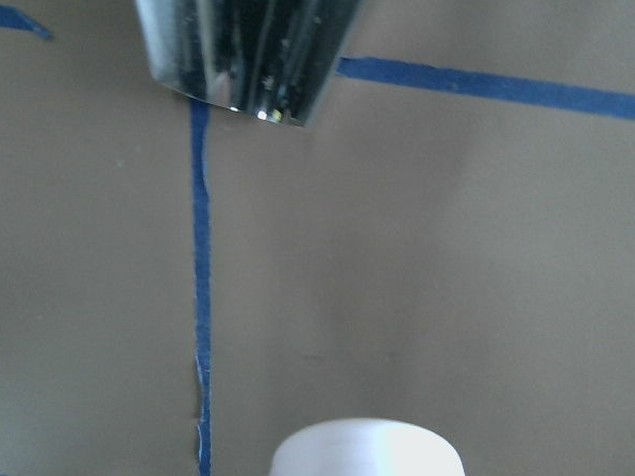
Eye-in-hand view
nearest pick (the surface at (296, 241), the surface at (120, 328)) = the surface at (296, 241)
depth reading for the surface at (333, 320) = 279 mm
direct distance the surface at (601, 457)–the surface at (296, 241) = 220 mm
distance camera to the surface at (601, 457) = 287 mm
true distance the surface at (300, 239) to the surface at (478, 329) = 106 mm
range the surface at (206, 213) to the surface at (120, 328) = 112 mm
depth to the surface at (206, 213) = 262 mm
